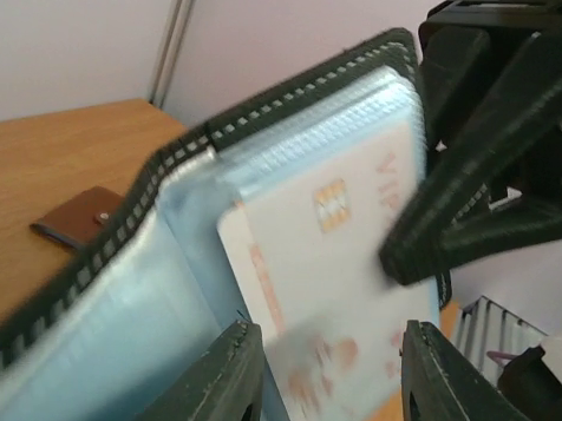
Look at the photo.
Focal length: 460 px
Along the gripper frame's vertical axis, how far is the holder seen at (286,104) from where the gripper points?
Move 43 mm up.
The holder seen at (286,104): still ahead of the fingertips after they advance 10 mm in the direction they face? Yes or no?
Yes
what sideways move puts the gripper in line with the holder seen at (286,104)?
It comes to 10 mm left.
